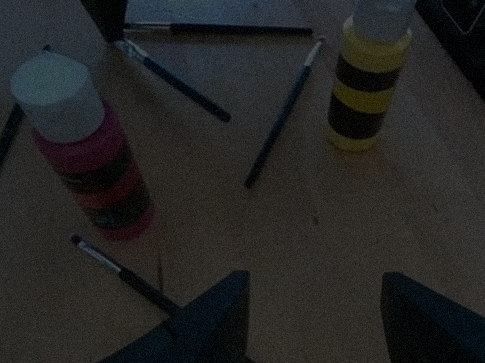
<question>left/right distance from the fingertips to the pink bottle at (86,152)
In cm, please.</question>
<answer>left by 8.5</answer>
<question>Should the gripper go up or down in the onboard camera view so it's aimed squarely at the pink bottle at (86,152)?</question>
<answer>up</answer>
